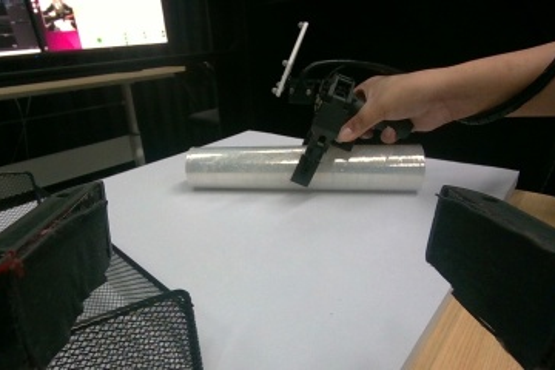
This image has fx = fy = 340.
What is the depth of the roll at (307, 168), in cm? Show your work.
True span ≈ 30.9 cm
Opposite edges: (185, 168), (424, 168)
Apparent span = 424 - 185 = 239 px
Depth = focal length · true span / apparent span = 340 · 30.9 / 239 = 44.0 cm
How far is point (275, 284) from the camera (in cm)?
28.6
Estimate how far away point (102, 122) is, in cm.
173.6
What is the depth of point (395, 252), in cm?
31.3
